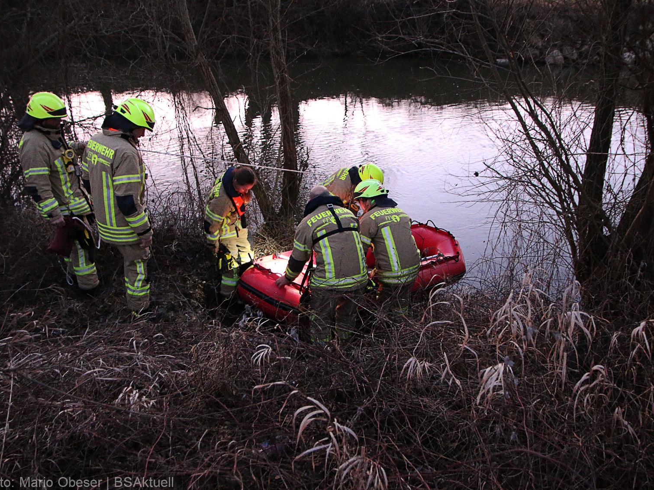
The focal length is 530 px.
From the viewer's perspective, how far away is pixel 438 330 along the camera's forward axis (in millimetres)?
2952

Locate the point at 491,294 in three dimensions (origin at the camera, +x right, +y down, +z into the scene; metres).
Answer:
(1.18, 0.35, 3.81)

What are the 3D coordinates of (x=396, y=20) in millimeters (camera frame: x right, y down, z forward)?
(526, -1707, 4042)

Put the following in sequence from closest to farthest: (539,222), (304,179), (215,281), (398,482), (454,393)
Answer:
(398,482) → (454,393) → (539,222) → (215,281) → (304,179)

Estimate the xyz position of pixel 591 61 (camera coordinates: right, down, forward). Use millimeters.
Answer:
(2112, -1467, 4220)

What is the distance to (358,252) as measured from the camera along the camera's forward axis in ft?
12.7

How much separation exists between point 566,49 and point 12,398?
4.57 metres

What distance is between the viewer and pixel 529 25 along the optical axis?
422 centimetres

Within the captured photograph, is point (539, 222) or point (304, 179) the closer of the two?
point (539, 222)

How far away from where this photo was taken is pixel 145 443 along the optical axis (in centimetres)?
226

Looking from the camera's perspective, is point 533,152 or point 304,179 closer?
point 533,152

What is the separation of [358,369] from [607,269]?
2297 millimetres

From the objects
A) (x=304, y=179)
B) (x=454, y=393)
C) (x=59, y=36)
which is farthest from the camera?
(x=304, y=179)

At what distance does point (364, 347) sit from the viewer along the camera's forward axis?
9.98ft

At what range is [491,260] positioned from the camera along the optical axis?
483 cm

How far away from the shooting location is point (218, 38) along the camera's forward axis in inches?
286

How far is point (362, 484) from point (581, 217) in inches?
125

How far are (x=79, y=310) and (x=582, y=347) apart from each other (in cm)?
364

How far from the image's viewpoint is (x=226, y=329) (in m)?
3.22

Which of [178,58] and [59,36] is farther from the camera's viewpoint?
[178,58]

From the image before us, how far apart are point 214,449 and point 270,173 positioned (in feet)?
17.6

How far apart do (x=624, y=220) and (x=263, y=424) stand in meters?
3.27

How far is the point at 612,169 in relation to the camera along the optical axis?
186 inches
